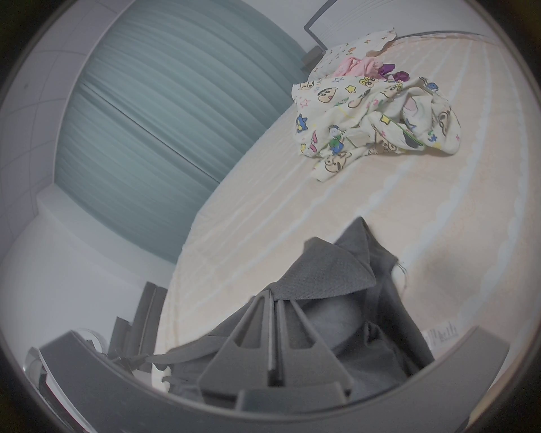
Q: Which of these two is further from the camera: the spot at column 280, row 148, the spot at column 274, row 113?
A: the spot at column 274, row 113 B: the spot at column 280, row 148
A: A
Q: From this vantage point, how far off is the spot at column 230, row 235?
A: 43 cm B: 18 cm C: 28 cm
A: A
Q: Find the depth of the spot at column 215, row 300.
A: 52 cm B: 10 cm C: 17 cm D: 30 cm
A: D
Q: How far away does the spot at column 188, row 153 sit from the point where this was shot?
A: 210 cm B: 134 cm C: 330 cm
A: B
